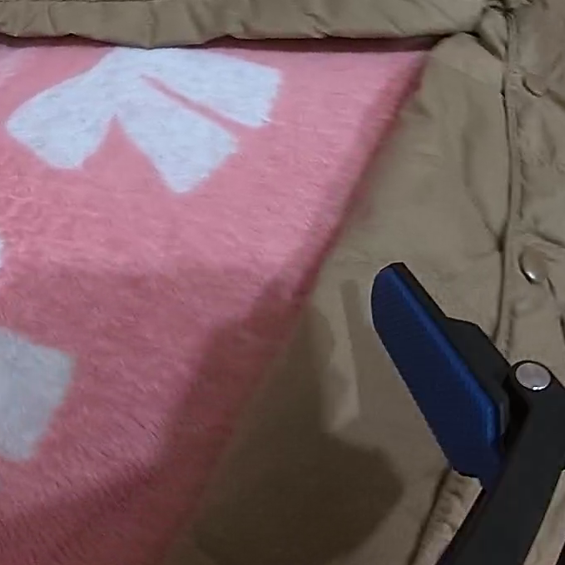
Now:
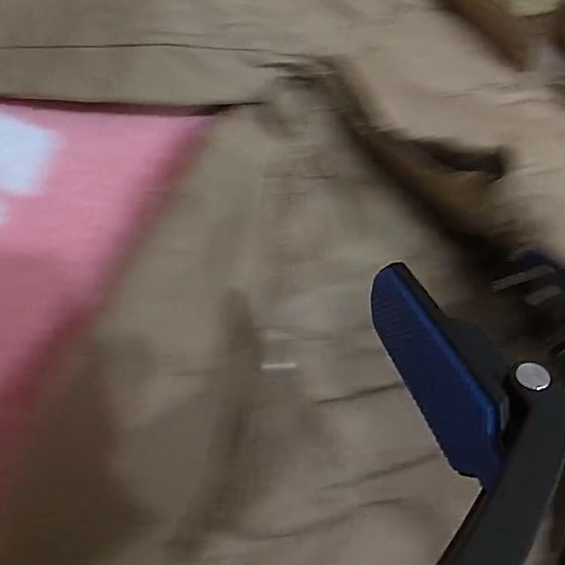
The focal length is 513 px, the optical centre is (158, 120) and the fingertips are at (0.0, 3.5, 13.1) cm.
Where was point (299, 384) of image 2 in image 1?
[553, 291]
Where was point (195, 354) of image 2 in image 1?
[450, 262]
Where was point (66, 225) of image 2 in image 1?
[305, 152]
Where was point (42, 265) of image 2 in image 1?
[284, 190]
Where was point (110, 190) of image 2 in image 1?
[344, 117]
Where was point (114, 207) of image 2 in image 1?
[351, 133]
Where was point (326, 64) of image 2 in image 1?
out of view
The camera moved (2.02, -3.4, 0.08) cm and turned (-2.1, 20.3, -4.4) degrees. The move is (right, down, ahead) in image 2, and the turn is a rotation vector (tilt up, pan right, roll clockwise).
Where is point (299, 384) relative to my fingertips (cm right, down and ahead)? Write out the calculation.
Same point in image 1: (553, 291)
Lens distortion: large, but it mostly cancels out here
Without the rotation = (553, 291) rotated by (2.1, -20.3, 4.4) degrees = (305, 262)
Parallax in y = 262 - 384 = -122 px
Pixels from centre = 262 - 120 = 142 px
Depth = (focal length * move down - pixels from centre * move ahead) / parallax = (513 * (-3.4) - 142 * 0.08) / (-122) = (-1744.2 - 11.36) / (-122) = -1755.56 / (-122) = 14.4 cm
Right of the camera: about 4.5 cm
Down from the camera: about 8.5 cm
Offset = (right, down, depth) - fingertips = (4.5, 8.5, 14.4) - (0.0, 3.5, 13.1) = (4.5, 5.0, 1.3) cm
Would closing now pinch that exact spot? no
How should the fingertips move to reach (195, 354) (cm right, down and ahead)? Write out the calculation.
Same point in image 1: (450, 262)
Lens distortion: large, but it mostly cancels out here
Without the rotation = (450, 262) rotated by (2.1, -20.3, 4.4) degrees = (232, 239)
Parallax in y = 239 - 354 = -115 px
Pixels from centre = 239 - 120 = 119 px
Depth = (focal length * move down - pixels from centre * move ahead) / parallax = (513 * (-3.4) - 119 * 0.08) / (-115) = (-1744.2 - 9.52) / (-115) = -1753.72 / (-115) = 15.2 cm
Right of the camera: about 1.2 cm
Down from the camera: about 7.5 cm
Offset = (right, down, depth) - fingertips = (1.2, 7.5, 15.2) - (0.0, 3.5, 13.1) = (1.2, 4.0, 2.1) cm
Would closing now pinch that exact spot? no
